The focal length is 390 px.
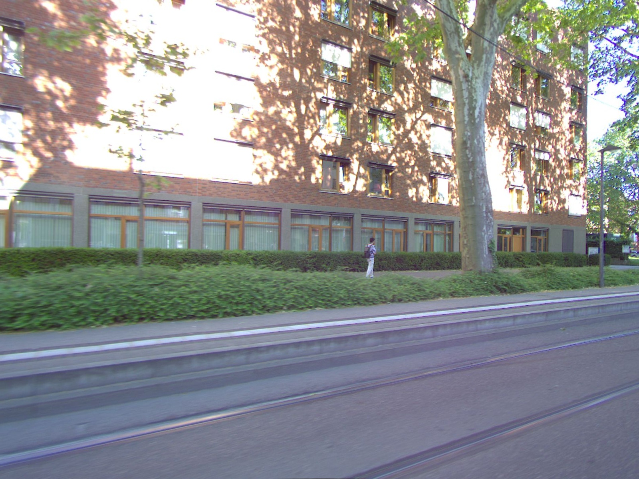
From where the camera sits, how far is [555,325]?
7.33 m

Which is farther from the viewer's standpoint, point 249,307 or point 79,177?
point 79,177

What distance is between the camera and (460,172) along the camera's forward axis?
10.8 m

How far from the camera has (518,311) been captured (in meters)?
7.19

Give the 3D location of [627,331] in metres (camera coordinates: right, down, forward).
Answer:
(5.62, 1.62, 7.08)

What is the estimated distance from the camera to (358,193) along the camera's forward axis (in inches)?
887

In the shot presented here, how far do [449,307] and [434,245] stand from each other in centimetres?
1966

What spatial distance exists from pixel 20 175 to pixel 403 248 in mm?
18126

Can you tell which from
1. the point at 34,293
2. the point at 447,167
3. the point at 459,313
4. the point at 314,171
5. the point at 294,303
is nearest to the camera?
the point at 34,293

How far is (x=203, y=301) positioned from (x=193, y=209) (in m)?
11.9

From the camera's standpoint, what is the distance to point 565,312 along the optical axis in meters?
7.96

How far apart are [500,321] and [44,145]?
16.8 m

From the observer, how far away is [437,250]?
23.4 metres

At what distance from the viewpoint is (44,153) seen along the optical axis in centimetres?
1521

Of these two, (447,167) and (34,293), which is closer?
(34,293)

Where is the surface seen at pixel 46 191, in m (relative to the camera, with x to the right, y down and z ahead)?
(-10.47, -1.79, 15.26)

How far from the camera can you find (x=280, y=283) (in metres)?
7.75

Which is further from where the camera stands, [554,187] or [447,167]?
[554,187]

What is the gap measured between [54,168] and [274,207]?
9.30 meters

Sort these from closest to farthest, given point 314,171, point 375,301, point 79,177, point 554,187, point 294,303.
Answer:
point 294,303 < point 375,301 < point 79,177 < point 314,171 < point 554,187

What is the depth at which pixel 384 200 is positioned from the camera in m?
23.7

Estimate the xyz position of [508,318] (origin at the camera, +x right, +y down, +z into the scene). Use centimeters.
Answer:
(340, 137, 700)

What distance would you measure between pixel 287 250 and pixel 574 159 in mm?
29909
